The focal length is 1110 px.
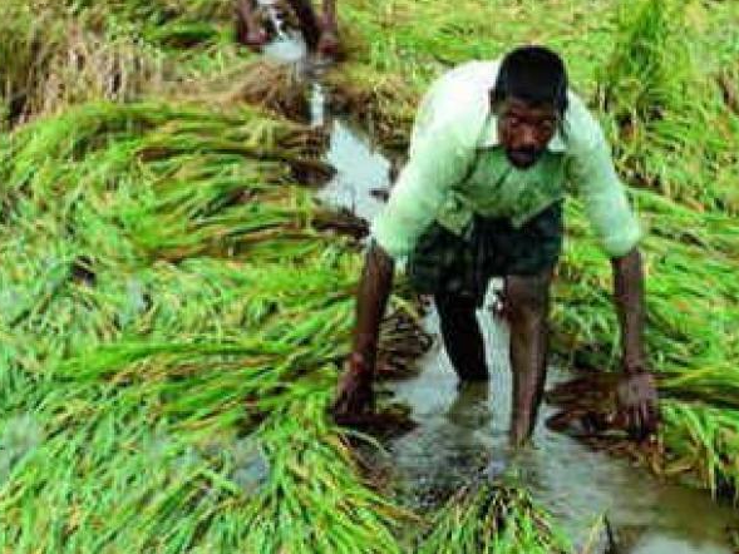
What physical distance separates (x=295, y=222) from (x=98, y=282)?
0.82m

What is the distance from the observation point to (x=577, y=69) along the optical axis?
6.27 m

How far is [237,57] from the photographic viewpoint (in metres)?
6.73

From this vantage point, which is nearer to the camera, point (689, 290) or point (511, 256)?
point (511, 256)

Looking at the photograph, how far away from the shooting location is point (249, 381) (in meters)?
3.27

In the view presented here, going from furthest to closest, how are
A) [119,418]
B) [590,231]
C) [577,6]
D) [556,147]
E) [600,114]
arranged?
[577,6]
[600,114]
[590,231]
[119,418]
[556,147]

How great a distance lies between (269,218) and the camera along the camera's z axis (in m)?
4.44

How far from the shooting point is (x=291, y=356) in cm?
338

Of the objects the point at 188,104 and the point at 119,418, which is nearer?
the point at 119,418

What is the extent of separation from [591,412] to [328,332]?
0.86 m

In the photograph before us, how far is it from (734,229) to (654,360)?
3.60 feet

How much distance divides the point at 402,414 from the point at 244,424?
458 millimetres

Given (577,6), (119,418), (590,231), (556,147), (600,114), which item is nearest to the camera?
(556,147)

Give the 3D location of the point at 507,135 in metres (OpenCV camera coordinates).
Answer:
(0.30, -0.30, 2.37)

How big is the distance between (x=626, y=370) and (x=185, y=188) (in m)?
2.31

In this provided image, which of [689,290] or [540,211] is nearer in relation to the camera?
[540,211]

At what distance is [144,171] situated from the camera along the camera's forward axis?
4776mm

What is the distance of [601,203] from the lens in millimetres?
2607

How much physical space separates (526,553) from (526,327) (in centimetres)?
63

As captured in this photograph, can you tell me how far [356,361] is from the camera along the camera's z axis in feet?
9.64

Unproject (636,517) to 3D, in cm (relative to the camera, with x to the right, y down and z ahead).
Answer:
(70, 63, 292)

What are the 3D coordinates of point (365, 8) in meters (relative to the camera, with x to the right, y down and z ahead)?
(-0.03, -1.96, 8.04)

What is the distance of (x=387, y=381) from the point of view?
3557 millimetres
